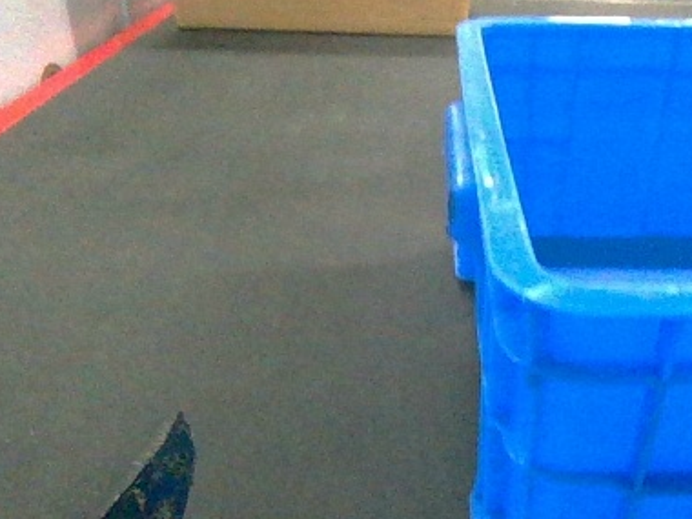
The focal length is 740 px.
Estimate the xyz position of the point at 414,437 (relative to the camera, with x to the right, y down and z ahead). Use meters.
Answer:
(0.036, 0.095, 0.387)

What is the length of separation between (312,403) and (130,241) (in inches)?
10.11

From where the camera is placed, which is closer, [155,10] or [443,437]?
[443,437]

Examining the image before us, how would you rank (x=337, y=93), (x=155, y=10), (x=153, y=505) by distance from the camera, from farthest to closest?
1. (x=155, y=10)
2. (x=337, y=93)
3. (x=153, y=505)

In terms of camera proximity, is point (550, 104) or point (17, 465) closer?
point (17, 465)

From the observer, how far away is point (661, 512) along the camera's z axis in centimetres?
24.4

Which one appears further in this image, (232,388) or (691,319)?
(232,388)

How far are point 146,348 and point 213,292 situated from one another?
7.0cm

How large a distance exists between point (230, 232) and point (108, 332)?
0.148 metres

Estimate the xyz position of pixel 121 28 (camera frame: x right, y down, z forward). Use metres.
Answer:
(-0.354, -0.370, 1.241)

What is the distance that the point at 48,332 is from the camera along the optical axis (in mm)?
496

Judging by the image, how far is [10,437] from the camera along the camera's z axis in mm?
412

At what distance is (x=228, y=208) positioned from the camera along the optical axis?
2.126ft

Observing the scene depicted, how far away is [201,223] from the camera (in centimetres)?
62.5

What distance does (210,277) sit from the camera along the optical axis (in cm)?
54.6

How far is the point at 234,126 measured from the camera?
82.8cm

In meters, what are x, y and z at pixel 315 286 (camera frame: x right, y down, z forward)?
(-0.020, 0.020, 0.526)

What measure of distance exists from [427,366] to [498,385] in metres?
0.192

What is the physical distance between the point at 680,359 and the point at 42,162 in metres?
0.685

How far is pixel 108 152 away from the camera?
0.776 meters

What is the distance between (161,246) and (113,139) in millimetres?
259

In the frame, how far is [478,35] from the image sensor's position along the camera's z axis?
442 mm

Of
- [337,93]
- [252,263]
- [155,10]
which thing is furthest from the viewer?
[155,10]
